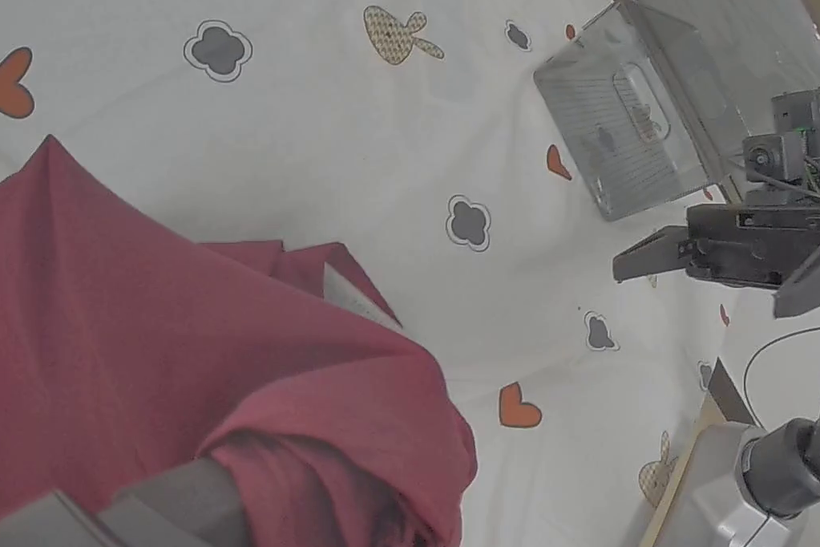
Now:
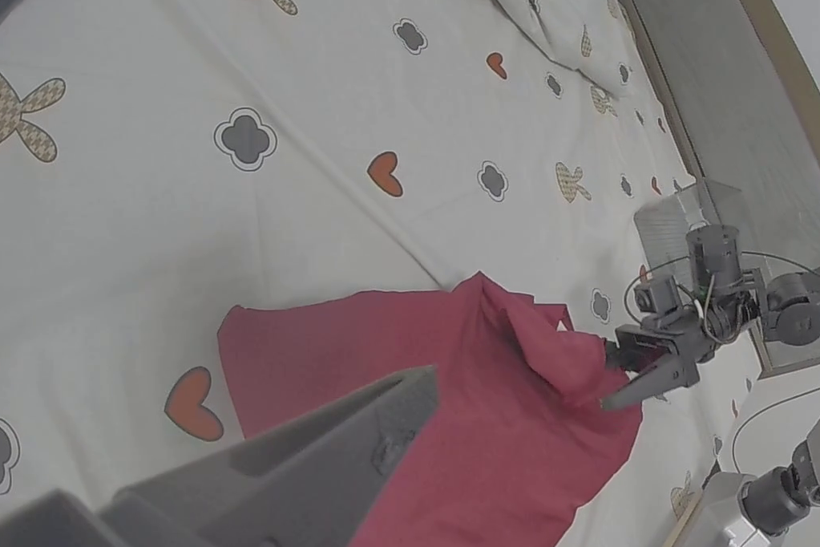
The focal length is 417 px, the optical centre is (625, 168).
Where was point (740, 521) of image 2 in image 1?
[741, 509]
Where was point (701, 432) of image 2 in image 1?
[680, 373]
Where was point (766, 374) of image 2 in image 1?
hidden
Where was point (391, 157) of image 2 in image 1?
[23, 56]
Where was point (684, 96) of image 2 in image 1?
out of view
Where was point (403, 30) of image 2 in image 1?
out of view
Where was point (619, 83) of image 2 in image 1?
out of view
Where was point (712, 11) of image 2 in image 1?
out of view
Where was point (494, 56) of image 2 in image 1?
out of view
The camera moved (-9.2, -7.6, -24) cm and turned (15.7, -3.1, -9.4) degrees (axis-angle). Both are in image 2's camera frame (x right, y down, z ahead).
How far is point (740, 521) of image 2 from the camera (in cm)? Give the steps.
Same point in image 1: (741, 509)
Lens distortion: too large to triangulate
Depth by eye: about 44.3 cm
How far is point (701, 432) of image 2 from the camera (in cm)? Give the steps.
Same point in image 1: (680, 373)
Lens distortion: too large to triangulate
Depth by eye: about 64.5 cm
